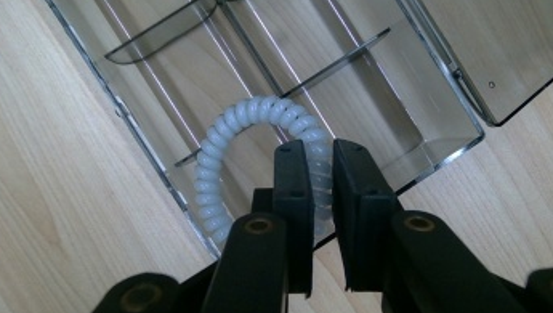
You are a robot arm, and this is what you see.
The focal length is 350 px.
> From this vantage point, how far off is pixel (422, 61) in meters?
0.184 m.
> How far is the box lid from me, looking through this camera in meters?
0.186 m.
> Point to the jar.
The camera can't see the jar from here.
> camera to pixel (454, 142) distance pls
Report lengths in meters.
0.161 m.
